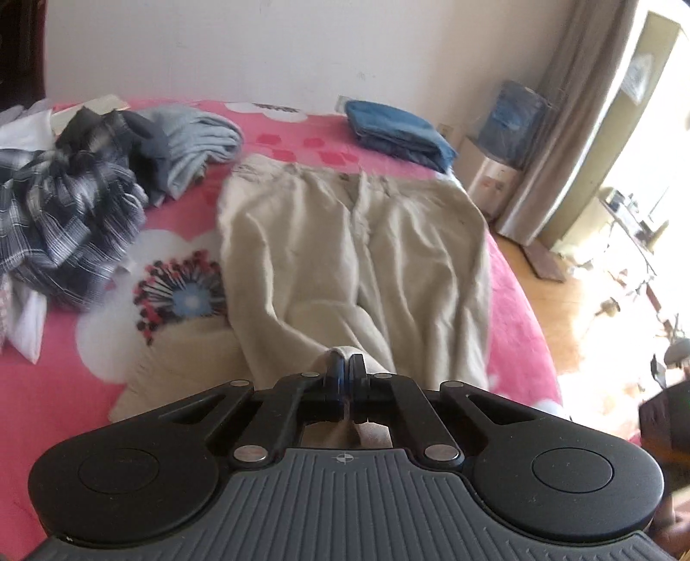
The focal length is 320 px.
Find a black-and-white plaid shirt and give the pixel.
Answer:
(65, 216)

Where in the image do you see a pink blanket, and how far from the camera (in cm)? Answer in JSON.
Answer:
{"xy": [86, 389], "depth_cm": 20.0}

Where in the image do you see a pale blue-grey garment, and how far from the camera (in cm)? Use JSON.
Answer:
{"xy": [203, 143], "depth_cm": 39.2}

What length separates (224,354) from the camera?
0.833 ft

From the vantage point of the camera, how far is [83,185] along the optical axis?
198 millimetres

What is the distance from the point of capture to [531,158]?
126.4 centimetres

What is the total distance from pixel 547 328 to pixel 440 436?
4.649ft

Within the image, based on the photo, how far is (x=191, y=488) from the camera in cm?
4.7

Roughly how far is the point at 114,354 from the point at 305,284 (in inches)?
7.57

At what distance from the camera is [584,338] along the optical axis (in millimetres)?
1234

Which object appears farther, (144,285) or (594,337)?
(594,337)

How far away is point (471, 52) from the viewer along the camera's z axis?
1.12 metres

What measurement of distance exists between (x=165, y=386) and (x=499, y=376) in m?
0.34

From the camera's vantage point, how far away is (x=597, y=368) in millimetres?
1136

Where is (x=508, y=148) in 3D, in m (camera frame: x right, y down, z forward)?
(0.743, -0.629, 1.272)

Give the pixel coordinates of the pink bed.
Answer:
[65, 389]

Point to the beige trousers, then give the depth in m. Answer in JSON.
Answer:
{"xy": [345, 242], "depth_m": 0.344}

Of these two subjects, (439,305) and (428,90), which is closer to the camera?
(439,305)

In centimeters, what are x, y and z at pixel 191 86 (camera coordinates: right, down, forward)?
(-69.9, -88.8, 113.4)

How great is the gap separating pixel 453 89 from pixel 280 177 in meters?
1.28

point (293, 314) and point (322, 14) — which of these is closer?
point (293, 314)

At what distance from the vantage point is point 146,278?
288 millimetres
